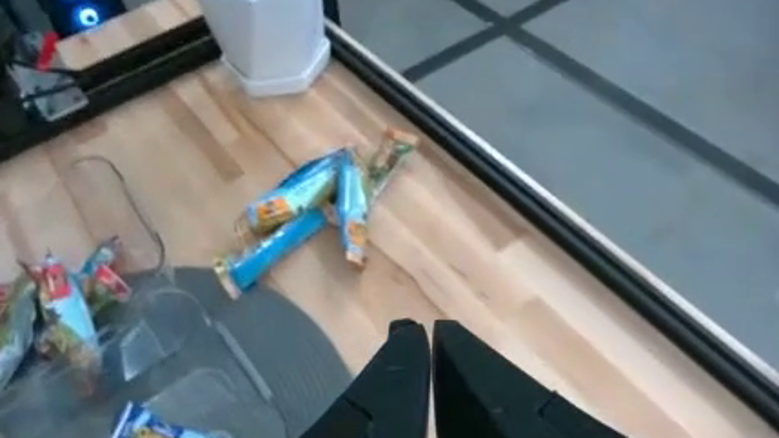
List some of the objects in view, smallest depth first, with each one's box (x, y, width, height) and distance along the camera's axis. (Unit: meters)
1. blue candy bar: [214, 209, 113, 89]; 0.536 m
2. blue candy bar: [336, 151, 33, 116]; 0.555 m
3. blue candy bar: [242, 151, 101, 83]; 0.571 m

